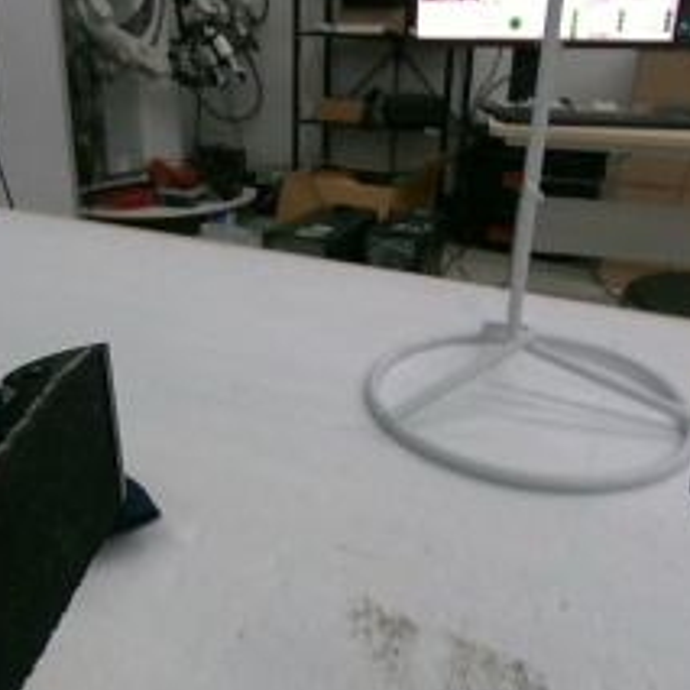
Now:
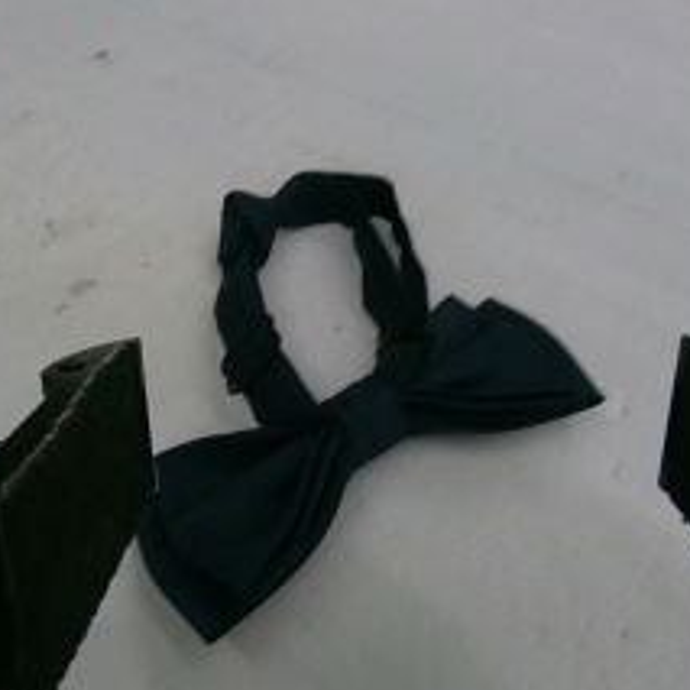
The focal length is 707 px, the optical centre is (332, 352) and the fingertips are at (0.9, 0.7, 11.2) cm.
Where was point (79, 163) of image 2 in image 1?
out of view
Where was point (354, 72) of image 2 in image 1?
[30, 337]
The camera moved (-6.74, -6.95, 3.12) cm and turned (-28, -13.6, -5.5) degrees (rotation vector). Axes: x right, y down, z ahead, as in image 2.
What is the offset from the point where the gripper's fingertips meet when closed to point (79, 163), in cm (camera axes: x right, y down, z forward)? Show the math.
Same point in image 1: out of view, so can't triangulate
Depth by eye ≈ 26.5 cm
Right of the camera = (x − centre x) × depth ÷ focal length = (79 − 332) × 26.5 ÷ 707 = -9.5 cm
Down from the camera = (y − centre y) × depth ÷ focal length = (163 − 352) × 26.5 ÷ 707 = -7.1 cm
From the fingertips = (right, down, depth) − fingertips = (-9.5, -7.1, 26.5) − (0.9, 0.7, 11.2) = (-10.4, -7.8, 15.3) cm
Between the fingers? no
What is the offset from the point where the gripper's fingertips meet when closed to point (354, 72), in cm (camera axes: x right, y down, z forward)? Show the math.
Same point in image 1: (30, 337)
Lens distortion: small
Without the rotation = (30, 337) rotated by (28, 13.6, 5.5) degrees = (207, -54)
Parallax in x = 207 − 354 = -147 px
Pixels from centre = 207 − 332 = -125 px
Depth = (focal length × move right − pixels from centre × move ahead) ÷ parallax = (707 × (-6.74) − (-125) × 3.12) ÷ (-147) = (-4765.18 − (-390)) ÷ (-147) = -4375.18 ÷ (-147) = 29.8 cm
Right of the camera = (x − centre x) × depth ÷ focal length = (354 − 332) × 29.8 ÷ 707 = 0.9 cm
Down from the camera = (y − centre y) × depth ÷ focal length = (72 − 352) × 29.8 ÷ 707 = -11.8 cm
From the fingertips = (right, down, depth) − fingertips = (0.9, -11.8, 29.8) − (0.9, 0.7, 11.2) = (0.0, -12.5, 18.6) cm
Between the fingers? no
